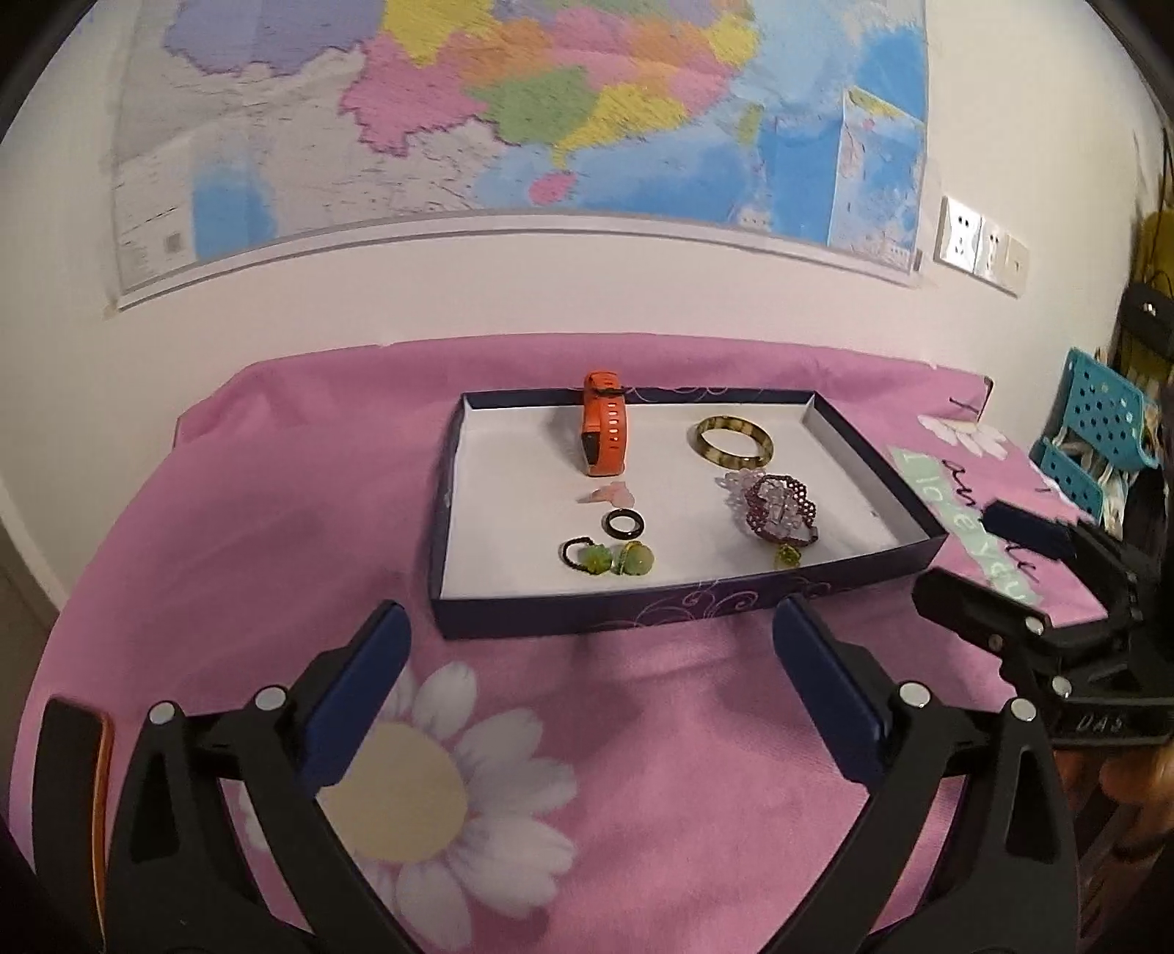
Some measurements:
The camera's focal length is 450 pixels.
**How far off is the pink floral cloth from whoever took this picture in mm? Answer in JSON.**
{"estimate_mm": 159}

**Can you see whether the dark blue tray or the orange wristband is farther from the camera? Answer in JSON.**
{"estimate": "orange wristband"}

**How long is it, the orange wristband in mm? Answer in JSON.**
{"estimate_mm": 66}

